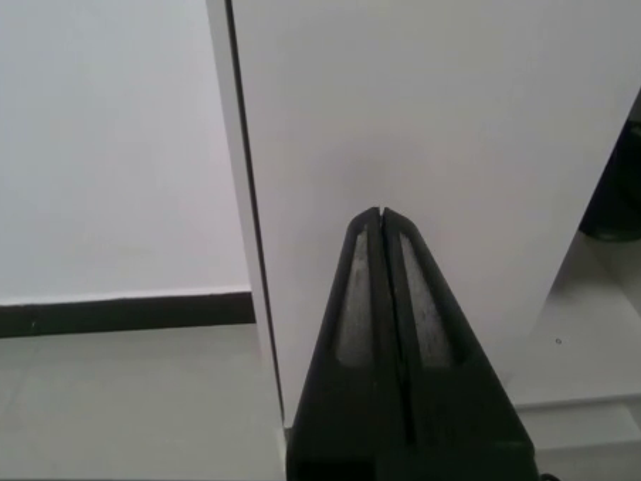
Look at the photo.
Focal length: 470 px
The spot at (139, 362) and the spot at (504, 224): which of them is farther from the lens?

spot at (139, 362)

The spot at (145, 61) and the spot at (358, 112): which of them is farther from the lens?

spot at (145, 61)

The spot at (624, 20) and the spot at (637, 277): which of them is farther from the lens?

spot at (637, 277)

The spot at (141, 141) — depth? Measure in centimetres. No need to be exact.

54

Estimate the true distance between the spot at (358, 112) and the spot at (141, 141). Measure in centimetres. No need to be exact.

36

